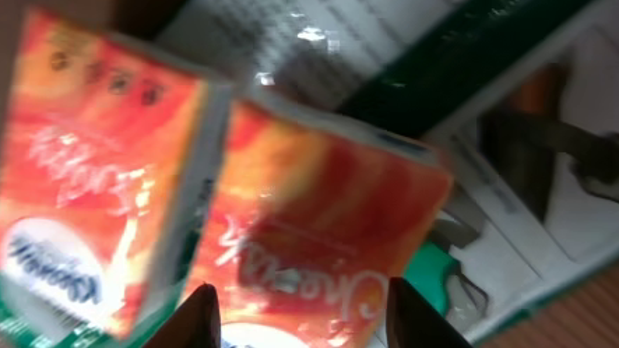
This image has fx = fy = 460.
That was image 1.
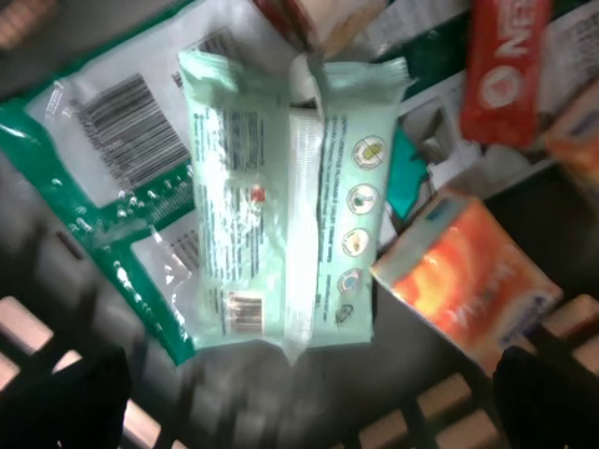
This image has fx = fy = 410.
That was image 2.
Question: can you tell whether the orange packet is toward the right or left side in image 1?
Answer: Left.

